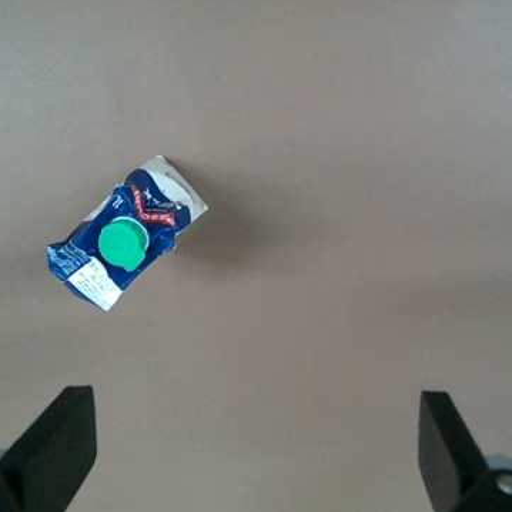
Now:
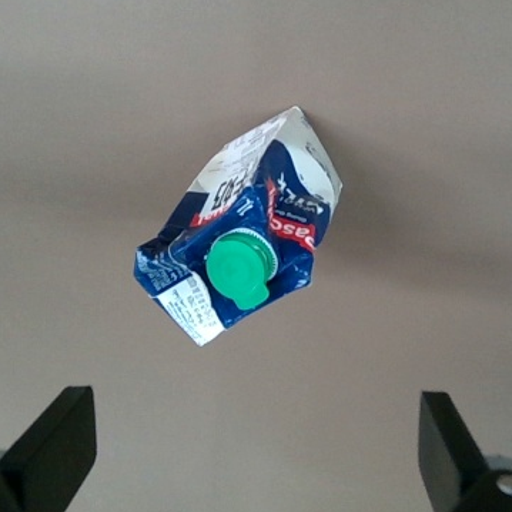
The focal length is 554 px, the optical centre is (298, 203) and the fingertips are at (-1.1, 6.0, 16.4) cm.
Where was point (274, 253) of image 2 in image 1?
[144, 228]
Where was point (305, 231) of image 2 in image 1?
[167, 216]
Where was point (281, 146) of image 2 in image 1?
[144, 171]
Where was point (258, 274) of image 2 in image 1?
[135, 243]
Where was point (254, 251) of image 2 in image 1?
[129, 228]
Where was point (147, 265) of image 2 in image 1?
[56, 255]
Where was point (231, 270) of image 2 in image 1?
[116, 245]
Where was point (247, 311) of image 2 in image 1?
[134, 273]
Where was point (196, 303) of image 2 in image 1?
[97, 278]
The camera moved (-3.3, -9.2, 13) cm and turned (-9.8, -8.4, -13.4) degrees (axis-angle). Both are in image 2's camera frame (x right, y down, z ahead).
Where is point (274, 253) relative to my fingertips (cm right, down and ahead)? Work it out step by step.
Match in image 1: (144, 228)
Lens distortion: small
With the camera's turn undone = (144, 228) rotated by (9.8, 8.4, 13.4) degrees = (236, 108)
Parallax in y = 108 − 253 = -145 px
Pixels from centre = 108 − 203 = -95 px
Depth = (focal length × move down − pixels from centre × move ahead) / parallax = (554 × (-9.2) − (-95) × 13) / (-145) = (-5096.8 − (-1235)) / (-145) = -3861.8 / (-145) = 26.6 cm
Right of the camera = (x − centre x) × depth / focal length = (274 − 298) × 26.6 / 554 = -1.2 cm
Down from the camera = (y − centre y) × depth / focal length = (253 − 203) × 26.6 / 554 = 2.4 cm
From the fingertips = (right, down, depth) − fingertips = (-1.2, 2.4, 26.6) − (-1.1, 6.0, 16.4) = (-0.1, -3.6, 10.2) cm
Between the fingers? no
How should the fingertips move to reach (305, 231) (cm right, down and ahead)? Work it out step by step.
Match in image 1: (167, 216)
Lens distortion: small
With the camera's turn undone = (167, 216) rotated by (9.8, 8.4, 13.4) degrees = (260, 101)
Parallax in y = 101 − 231 = -130 px
Pixels from centre = 101 − 203 = -102 px
Depth = (focal length × move down − pixels from centre × move ahead) / parallax = (554 × (-9.2) − (-102) × 13) / (-130) = (-5096.8 − (-1326)) / (-130) = -3770.8 / (-130) = 29.0 cm
Right of the camera = (x − centre x) × depth / focal length = (305 − 298) × 29.0 / 554 = 0.4 cm
Down from the camera = (y − centre y) × depth / focal length = (231 − 203) × 29.0 / 554 = 1.5 cm
From the fingertips = (right, down, depth) − fingertips = (0.4, 1.5, 29.0) − (-1.1, 6.0, 16.4) = (1.5, -4.5, 12.6) cm
Between the fingers? no
